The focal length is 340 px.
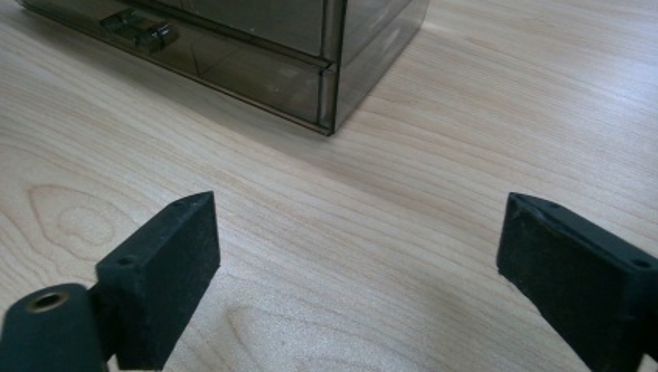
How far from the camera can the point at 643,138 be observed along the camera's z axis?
172mm

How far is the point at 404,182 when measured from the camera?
14.6 cm

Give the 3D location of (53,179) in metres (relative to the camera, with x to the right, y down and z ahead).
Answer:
(-0.113, -0.003, 0.138)

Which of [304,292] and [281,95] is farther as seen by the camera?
[281,95]

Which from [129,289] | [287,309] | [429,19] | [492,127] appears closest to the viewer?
[129,289]

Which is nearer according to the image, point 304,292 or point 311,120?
point 304,292

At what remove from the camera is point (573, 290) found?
0.069 metres

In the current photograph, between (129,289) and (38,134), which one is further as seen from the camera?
(38,134)

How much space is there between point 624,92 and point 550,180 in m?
0.102

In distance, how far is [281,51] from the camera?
0.140 meters

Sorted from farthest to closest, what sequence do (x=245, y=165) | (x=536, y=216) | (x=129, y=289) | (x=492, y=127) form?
(x=492, y=127), (x=245, y=165), (x=536, y=216), (x=129, y=289)

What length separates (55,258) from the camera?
117 millimetres

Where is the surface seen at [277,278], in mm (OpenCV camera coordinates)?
(-18, 32, 117)

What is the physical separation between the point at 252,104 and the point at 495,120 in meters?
0.126

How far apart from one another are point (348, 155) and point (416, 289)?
0.066 metres

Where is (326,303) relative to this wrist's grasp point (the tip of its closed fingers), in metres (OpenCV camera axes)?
(-0.009, 0.033, 0.000)

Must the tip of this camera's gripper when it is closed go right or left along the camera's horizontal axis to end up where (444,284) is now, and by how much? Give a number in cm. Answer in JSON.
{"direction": "right", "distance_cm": 3.2}

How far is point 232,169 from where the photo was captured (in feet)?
0.478

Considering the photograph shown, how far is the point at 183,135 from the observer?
0.157 metres

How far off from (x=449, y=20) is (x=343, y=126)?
0.465 feet

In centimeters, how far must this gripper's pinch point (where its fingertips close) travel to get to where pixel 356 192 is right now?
2.9

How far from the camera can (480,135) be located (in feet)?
0.548

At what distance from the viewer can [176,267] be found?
6.9 centimetres

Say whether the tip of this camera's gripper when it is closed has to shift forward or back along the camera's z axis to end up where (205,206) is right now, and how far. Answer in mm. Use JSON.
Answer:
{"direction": "back", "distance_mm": 29}

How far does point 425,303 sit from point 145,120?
0.488ft

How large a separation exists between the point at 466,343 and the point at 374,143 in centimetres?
9.1

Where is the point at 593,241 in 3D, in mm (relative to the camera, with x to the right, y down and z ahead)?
(52, 11, 66)
